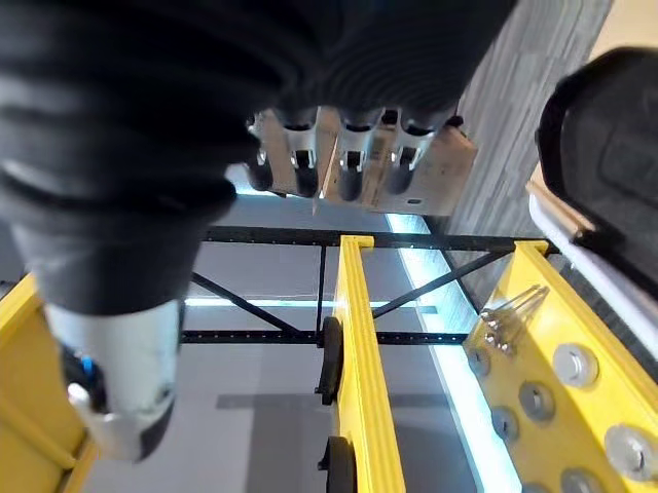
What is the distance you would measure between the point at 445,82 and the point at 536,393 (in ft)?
2.599

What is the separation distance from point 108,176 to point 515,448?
96.2 centimetres

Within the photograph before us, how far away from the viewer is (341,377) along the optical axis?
0.686 meters

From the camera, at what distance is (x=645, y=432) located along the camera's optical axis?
465 mm

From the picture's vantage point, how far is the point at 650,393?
50.1cm

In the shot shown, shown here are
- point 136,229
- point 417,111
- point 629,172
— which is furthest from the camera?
point 629,172

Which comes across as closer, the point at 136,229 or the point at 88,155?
the point at 88,155

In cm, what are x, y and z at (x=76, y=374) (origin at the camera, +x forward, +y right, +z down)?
(9.3, -6.9, 3.2)

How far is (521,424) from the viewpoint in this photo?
727 millimetres

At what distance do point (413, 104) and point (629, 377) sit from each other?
2.210 ft

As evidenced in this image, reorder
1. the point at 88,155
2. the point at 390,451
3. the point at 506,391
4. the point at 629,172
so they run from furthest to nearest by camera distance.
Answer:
the point at 506,391 → the point at 390,451 → the point at 629,172 → the point at 88,155

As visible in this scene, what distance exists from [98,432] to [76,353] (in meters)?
0.071

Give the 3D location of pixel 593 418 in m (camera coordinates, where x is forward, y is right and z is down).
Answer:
(0.551, 0.480, 0.269)

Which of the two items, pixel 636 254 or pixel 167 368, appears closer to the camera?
pixel 167 368

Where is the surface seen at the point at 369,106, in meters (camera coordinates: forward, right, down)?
(0.098, 0.017, -0.047)

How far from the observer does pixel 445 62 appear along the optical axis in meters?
0.109

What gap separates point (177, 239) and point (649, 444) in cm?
68.8

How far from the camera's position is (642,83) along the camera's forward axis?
277mm

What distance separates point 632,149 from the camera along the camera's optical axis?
286mm

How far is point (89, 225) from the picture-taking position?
0.241 ft

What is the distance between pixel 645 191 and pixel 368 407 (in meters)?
0.422

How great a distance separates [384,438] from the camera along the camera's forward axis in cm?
47.4

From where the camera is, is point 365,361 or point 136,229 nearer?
point 136,229
